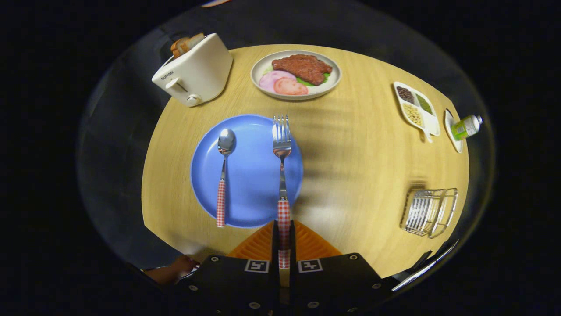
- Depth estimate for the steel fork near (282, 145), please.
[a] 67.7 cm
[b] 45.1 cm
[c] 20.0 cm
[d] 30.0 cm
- c
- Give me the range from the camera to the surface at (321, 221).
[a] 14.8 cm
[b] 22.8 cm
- b
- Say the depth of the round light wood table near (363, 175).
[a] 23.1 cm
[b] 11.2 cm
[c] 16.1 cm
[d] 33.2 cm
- a
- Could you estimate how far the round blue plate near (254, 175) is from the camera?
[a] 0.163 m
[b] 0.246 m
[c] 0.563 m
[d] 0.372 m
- b
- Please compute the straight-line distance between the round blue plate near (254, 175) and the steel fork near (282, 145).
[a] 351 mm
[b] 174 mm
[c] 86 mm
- c
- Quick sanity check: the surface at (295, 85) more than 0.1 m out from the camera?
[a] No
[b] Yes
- b
